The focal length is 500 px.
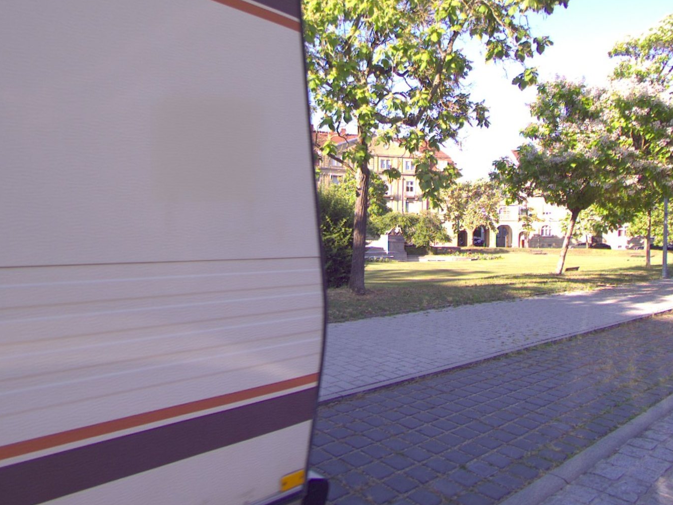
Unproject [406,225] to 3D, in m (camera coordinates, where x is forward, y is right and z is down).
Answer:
(70.65, 9.99, -3.73)

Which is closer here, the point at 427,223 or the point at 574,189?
the point at 574,189

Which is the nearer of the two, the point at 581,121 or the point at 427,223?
the point at 581,121

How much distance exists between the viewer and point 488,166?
17.4 metres

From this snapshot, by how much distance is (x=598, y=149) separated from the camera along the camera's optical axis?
528 inches

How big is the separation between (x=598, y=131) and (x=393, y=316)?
960cm

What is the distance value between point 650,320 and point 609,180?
202 inches

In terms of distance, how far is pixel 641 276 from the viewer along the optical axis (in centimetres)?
1785

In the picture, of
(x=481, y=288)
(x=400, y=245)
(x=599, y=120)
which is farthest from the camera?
(x=400, y=245)

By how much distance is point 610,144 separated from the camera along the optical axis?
12.9 meters

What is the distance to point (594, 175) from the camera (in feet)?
46.8

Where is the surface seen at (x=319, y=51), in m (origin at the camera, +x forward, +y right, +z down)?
(1.41, -0.05, -0.55)

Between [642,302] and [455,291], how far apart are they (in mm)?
4308

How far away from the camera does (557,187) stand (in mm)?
14593

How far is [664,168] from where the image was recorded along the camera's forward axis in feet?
50.1

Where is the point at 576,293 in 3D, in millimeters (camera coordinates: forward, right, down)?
(12812, 6172, 1000)

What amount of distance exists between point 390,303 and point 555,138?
10151 mm

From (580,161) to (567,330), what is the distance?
771 cm

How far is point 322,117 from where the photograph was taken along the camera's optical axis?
1497 mm

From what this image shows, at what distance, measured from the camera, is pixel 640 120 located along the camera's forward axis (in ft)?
42.4

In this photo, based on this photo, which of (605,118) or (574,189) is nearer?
(605,118)

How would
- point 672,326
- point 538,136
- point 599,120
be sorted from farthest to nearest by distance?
point 538,136, point 599,120, point 672,326

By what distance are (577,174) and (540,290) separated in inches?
178
